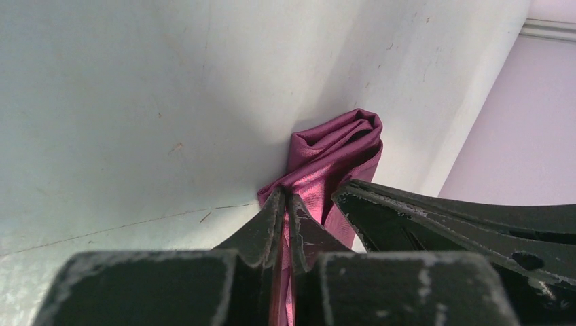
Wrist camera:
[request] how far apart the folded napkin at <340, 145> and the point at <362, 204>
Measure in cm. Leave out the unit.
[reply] 3.7
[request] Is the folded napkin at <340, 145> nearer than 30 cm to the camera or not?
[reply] yes
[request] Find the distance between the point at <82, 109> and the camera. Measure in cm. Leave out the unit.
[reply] 7.3
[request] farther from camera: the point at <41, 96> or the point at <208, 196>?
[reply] point at <208, 196>
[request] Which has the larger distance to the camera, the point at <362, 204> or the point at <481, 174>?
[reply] point at <481, 174>
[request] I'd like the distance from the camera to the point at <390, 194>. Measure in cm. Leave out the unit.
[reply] 14.2
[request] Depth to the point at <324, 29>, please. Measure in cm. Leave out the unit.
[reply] 13.2
